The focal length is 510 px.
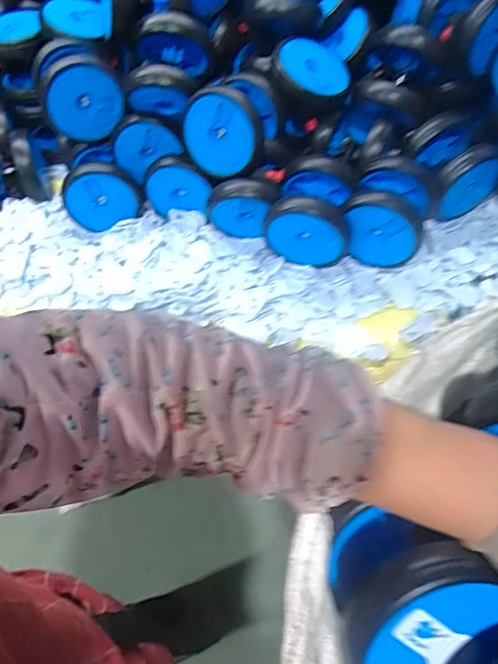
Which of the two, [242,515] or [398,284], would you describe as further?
[242,515]

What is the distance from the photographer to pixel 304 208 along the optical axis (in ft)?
2.432

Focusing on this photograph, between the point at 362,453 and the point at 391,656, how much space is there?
0.518 feet

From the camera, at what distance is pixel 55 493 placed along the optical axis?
0.257m

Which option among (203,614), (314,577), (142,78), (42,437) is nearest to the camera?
(42,437)

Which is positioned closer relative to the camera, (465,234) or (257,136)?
(257,136)

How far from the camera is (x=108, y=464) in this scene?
264 mm

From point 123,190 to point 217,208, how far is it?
191 millimetres

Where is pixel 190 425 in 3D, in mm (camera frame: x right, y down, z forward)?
(-29, 47, 258)

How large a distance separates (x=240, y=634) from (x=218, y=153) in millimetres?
1022

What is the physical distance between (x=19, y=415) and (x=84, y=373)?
0.119 feet

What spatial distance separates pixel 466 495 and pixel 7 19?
1107 mm

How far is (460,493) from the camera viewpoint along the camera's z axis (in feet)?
0.865

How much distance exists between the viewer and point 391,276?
2.686 feet

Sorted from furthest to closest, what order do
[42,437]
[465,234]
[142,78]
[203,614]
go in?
[203,614] → [465,234] → [142,78] → [42,437]

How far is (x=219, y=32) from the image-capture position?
0.927 metres

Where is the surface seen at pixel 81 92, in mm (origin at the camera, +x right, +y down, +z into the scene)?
(-268, -382, 817)

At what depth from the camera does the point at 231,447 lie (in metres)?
0.259

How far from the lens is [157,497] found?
1.329 metres

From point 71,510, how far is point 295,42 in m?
1.169

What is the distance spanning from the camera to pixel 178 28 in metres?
0.780

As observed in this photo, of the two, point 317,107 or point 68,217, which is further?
point 68,217

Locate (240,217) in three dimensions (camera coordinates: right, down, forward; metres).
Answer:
(-0.014, -0.185, 0.825)
